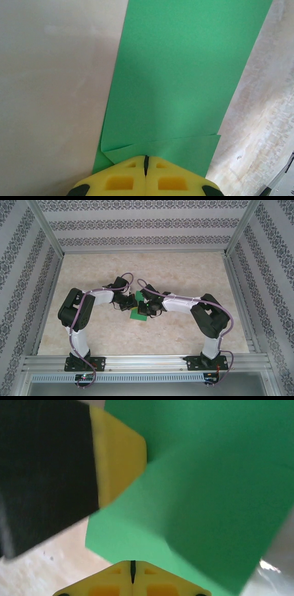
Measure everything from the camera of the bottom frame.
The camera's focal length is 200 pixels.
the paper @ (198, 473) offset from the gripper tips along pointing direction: 0.7 in.
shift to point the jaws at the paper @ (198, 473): Right 1.2 in, up 1.7 in.
